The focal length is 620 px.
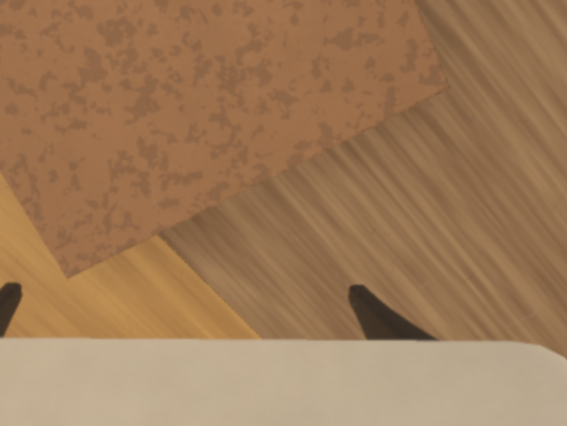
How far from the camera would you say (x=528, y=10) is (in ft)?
0.74

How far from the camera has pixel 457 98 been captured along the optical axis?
0.763ft

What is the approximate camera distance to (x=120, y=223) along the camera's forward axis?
0.20 metres

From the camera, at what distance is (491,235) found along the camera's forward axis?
0.823 feet

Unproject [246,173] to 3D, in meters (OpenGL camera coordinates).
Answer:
(-0.013, 0.013, -0.205)

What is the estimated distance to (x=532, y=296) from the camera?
0.26m

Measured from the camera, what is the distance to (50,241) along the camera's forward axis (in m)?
0.20

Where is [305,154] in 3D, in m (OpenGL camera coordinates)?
(0.006, 0.019, -0.206)

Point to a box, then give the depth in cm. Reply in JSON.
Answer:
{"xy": [196, 52], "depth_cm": 19.1}

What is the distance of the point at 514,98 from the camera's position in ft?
0.77

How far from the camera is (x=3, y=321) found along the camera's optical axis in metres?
0.13
